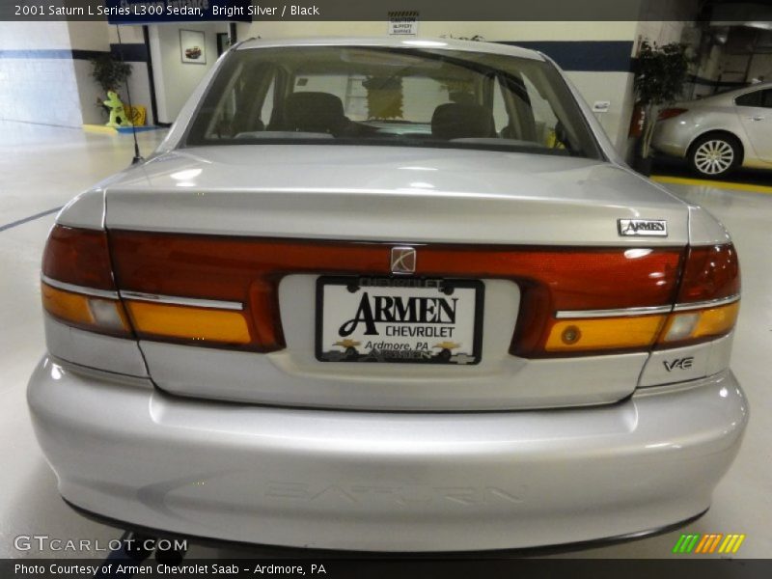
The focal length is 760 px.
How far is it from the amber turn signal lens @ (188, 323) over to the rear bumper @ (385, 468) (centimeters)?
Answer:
47.8 cm.
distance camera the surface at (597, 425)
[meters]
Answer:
1.513 m.
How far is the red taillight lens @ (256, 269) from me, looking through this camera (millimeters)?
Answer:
1451 mm.
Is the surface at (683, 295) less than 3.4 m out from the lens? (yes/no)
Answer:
Yes.
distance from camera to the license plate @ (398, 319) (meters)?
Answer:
1.479 m.
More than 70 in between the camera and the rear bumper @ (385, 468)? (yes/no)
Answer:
No.
